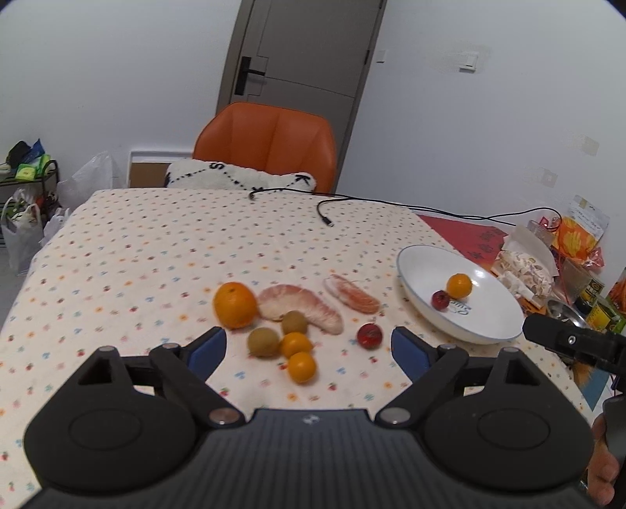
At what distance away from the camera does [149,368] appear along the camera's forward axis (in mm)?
86

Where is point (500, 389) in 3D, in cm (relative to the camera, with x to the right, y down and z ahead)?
(5.1, 3.4, 6.1)

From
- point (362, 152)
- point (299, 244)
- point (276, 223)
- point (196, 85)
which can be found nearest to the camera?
point (299, 244)

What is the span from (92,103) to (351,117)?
5.307ft

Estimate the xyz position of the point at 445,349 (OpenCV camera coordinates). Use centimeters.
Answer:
(5.1, 3.3, 10.0)

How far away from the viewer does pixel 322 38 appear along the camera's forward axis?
1.36 meters

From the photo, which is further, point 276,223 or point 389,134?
point 389,134

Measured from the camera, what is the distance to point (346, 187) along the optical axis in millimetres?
1861

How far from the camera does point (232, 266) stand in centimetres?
33.8

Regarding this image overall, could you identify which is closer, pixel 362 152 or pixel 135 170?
pixel 135 170

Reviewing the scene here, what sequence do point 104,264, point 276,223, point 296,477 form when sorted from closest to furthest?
point 296,477 → point 104,264 → point 276,223

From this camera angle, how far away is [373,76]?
1522 millimetres

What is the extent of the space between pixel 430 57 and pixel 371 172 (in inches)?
29.73

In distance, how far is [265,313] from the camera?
0.906 ft

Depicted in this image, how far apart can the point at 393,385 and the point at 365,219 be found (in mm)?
386

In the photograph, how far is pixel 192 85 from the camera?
130.0cm

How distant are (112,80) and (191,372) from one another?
1787mm

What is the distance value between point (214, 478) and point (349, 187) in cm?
188.7

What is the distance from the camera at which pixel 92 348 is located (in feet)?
0.61

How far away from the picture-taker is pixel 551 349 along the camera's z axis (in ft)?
0.42

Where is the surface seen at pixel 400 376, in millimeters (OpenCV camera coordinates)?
(84, 108, 251)

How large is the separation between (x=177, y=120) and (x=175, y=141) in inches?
4.99

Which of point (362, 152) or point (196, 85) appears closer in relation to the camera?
point (196, 85)
